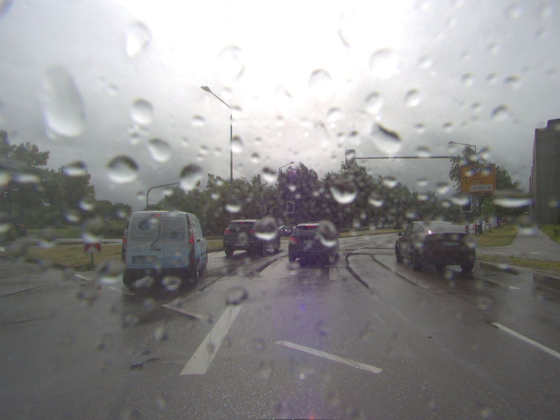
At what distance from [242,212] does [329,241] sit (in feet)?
129

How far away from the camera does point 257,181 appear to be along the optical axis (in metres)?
46.5

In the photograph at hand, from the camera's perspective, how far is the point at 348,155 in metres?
22.5

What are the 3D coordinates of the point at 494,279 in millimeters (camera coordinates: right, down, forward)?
(6010, 1867, 9376)

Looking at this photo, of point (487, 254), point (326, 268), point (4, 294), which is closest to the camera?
point (4, 294)

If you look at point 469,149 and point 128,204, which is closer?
point 128,204

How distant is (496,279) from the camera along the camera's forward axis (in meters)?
9.26

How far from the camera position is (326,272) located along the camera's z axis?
10796mm

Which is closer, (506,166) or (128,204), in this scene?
(128,204)

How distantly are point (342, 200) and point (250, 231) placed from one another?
4991cm

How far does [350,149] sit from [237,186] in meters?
29.5

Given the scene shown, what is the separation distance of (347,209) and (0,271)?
69079 mm

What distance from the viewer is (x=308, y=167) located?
54.2 metres

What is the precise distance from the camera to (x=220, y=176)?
48.0m

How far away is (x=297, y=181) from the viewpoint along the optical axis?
53.5 metres

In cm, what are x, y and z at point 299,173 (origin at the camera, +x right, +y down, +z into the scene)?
(314, -543, 5359)

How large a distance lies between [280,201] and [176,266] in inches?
1630

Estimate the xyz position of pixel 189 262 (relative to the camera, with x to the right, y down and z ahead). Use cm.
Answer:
(-210, 117, 811)

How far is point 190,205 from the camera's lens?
46.8m

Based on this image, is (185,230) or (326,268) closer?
(185,230)

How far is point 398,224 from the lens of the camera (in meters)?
55.5

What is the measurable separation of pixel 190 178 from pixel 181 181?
1195 millimetres

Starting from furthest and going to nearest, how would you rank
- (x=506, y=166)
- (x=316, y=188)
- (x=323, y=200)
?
1. (x=323, y=200)
2. (x=316, y=188)
3. (x=506, y=166)
